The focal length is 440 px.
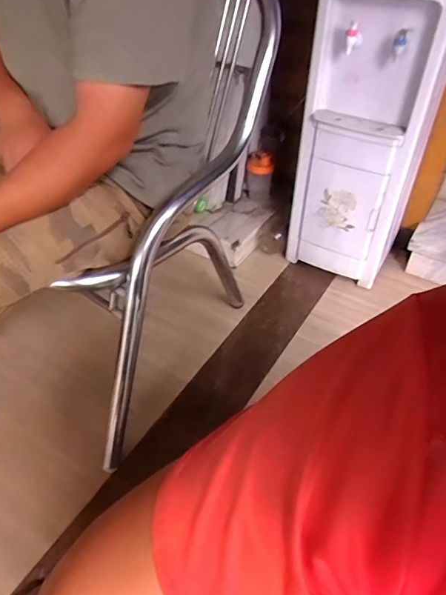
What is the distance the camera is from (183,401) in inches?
42.38

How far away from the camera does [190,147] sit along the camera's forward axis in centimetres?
81.2

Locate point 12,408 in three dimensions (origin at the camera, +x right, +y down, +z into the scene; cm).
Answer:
(-49.8, 26.4, 105.8)

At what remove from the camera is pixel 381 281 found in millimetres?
1416

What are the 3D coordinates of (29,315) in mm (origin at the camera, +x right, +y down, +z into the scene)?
(-536, 49, 1235)

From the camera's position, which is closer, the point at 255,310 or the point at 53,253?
the point at 53,253

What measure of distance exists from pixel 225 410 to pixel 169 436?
0.527ft

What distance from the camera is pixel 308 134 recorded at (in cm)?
116.0

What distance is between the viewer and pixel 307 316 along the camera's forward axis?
1.29 metres

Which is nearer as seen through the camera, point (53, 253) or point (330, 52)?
point (53, 253)

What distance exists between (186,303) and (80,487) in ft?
1.89

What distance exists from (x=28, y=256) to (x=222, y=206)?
954mm

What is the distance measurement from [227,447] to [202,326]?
1029mm

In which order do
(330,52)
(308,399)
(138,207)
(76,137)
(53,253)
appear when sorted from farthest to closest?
1. (330,52)
2. (138,207)
3. (53,253)
4. (76,137)
5. (308,399)

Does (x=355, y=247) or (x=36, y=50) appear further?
(x=355, y=247)

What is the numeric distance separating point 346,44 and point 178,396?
2.955ft

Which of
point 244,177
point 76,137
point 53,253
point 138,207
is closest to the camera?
point 76,137

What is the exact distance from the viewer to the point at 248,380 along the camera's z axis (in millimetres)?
1156

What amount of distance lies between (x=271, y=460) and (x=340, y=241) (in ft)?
3.85

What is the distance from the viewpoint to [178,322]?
127.3 cm

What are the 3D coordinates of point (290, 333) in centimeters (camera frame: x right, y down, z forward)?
(18.9, 10.0, 123.9)

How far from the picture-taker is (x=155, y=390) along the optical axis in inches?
42.76

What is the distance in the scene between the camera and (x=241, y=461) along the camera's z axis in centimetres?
22.7
